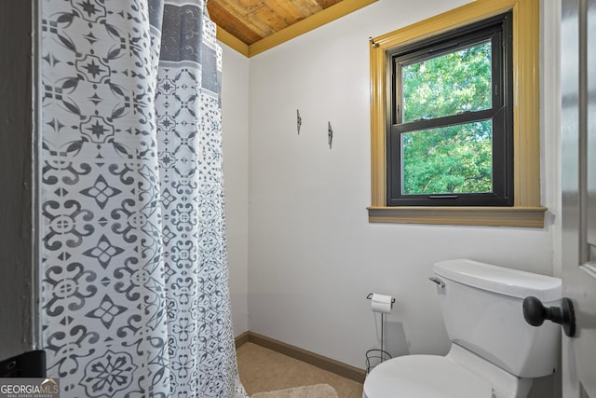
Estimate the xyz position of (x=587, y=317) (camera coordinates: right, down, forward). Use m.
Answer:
(0.50, 0.20, 0.43)

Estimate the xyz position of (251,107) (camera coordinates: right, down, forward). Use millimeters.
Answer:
(-393, -778, 2139)

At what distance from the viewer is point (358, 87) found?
163 cm

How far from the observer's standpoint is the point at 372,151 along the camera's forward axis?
1569 mm

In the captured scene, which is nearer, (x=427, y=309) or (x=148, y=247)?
(x=148, y=247)

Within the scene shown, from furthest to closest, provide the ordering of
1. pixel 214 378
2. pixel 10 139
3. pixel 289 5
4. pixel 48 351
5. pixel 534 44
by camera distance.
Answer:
pixel 289 5 > pixel 534 44 > pixel 214 378 > pixel 48 351 > pixel 10 139

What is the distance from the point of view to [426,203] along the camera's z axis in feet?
4.76

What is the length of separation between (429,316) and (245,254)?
1.38 meters

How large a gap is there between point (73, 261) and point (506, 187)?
165 cm

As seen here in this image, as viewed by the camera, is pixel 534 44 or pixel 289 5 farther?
pixel 289 5

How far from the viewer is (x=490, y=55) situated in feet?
4.36

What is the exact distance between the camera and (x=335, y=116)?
1717mm

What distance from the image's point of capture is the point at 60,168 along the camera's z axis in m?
0.41

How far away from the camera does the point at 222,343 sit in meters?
1.03

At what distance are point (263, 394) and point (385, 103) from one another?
1919 mm

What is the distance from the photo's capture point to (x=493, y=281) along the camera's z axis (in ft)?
3.29

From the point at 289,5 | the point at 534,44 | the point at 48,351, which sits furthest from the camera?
the point at 289,5

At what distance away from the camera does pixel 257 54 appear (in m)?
2.10

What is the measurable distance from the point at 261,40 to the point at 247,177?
1130mm

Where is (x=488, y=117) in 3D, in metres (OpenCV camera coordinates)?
(0.99, -0.42, 1.31)

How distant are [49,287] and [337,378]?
5.68 ft

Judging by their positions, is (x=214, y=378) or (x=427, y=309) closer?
(x=214, y=378)

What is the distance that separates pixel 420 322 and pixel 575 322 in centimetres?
105
